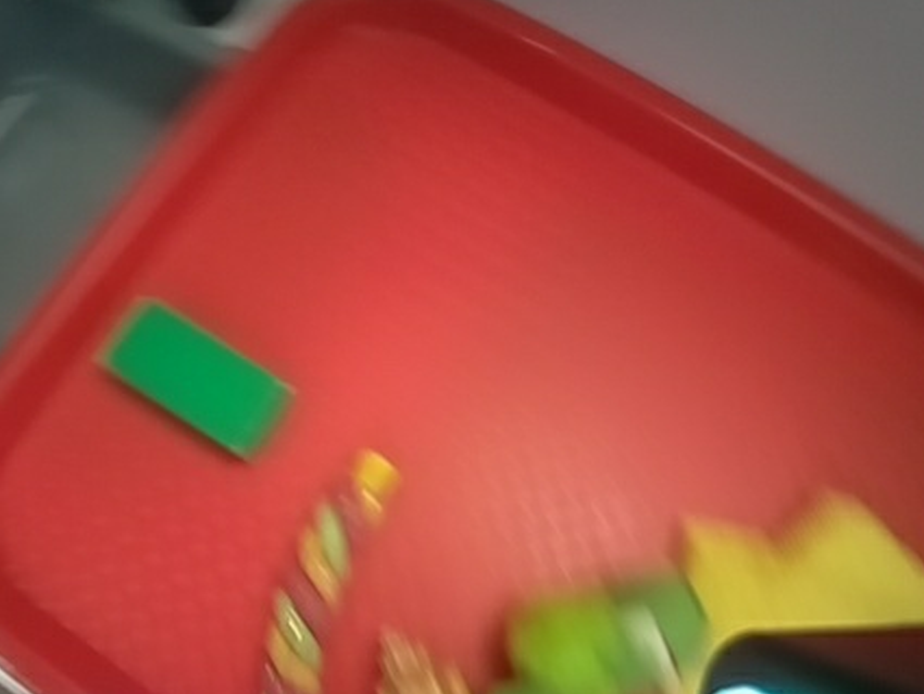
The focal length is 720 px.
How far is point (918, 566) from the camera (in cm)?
24.7
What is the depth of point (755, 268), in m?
0.270
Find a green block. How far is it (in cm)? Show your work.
Pixel: (172, 360)
Edges: (121, 329), (273, 427)
Apparent size = √((273 - 121)² + (427 - 329)²) = 181 px
Real size ≈ 6.4 cm
Distance = focal length × real size / apparent size = 720 × 6.4 / 181 = 25.5 cm
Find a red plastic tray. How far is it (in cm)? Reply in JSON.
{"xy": [520, 277], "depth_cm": 26.6}
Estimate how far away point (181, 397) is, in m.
0.242
